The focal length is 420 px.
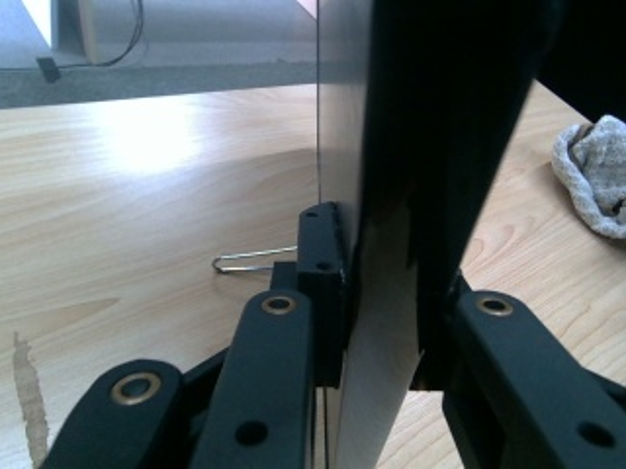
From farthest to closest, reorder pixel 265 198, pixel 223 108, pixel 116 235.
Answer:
pixel 223 108 → pixel 265 198 → pixel 116 235

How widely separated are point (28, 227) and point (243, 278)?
13.8 cm

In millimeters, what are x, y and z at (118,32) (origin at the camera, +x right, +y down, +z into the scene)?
(-693, -721, 1496)

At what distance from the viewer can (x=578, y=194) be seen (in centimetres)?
43.3

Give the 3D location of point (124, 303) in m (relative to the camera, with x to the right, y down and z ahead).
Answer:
(-0.112, 0.041, 0.251)

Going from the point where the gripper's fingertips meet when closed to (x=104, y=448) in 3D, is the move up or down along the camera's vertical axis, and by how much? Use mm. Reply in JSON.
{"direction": "down", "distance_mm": 19}

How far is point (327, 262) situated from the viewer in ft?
0.283

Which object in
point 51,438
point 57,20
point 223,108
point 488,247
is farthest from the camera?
point 57,20

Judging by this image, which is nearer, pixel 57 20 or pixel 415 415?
pixel 415 415

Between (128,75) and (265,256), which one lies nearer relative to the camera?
(265,256)

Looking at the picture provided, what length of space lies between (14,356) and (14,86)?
4.528ft

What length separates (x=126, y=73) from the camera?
1451mm

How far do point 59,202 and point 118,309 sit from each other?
94 millimetres

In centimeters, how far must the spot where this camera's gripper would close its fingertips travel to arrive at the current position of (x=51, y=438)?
18.4

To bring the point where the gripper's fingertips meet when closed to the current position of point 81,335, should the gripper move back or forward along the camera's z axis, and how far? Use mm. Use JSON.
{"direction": "forward", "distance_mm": 120}

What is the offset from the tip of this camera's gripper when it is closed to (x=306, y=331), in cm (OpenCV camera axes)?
(-1.2, 0.9, -4.4)

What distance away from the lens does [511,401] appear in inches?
2.21

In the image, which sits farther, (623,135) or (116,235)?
(623,135)

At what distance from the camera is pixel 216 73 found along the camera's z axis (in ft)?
5.261

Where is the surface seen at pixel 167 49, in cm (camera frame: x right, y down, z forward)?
(-55.9, -70.9, 161.6)

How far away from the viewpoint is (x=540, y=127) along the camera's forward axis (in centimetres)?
55.8

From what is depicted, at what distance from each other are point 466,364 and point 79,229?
26.9 centimetres

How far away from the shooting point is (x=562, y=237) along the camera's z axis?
1.351 ft

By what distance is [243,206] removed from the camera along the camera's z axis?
0.326 m

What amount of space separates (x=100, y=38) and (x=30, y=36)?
0.240 meters

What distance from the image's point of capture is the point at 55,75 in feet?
4.413

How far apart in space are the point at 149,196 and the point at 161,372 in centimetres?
26.7
